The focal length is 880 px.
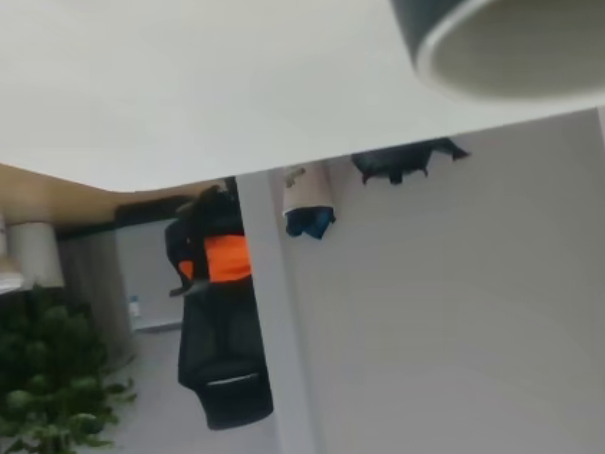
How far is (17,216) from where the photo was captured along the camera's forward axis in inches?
154.44

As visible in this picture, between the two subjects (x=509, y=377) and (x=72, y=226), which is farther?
(x=72, y=226)

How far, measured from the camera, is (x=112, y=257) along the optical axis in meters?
4.18

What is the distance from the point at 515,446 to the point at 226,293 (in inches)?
77.71

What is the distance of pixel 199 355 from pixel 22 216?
3.772ft

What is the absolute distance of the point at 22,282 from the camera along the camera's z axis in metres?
3.93

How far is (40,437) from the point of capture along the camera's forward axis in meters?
4.11

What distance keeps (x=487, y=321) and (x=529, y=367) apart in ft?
0.32

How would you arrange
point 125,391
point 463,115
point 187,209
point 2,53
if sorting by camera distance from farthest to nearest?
point 125,391 → point 187,209 → point 463,115 → point 2,53

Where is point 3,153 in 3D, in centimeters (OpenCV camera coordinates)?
(-15.6, -3.8, 48.3)

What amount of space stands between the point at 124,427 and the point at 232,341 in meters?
1.23

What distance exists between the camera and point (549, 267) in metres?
1.36

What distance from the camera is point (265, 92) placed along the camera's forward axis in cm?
45.5

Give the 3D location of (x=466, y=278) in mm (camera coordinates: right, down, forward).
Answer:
(265, 83, 1408)

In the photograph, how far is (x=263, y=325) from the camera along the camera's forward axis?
1.53 metres

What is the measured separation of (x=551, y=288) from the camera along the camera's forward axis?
1366 millimetres

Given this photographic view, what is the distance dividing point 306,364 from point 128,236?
275.0 cm

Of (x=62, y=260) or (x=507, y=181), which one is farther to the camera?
(x=62, y=260)

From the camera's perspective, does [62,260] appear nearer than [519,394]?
No

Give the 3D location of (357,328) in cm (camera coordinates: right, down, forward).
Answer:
(9.1, 17.1, 147.3)

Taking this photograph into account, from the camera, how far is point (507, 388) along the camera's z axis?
4.585 feet

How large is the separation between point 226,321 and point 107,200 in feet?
3.12

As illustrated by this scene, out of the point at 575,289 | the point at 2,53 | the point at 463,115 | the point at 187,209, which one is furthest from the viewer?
the point at 187,209
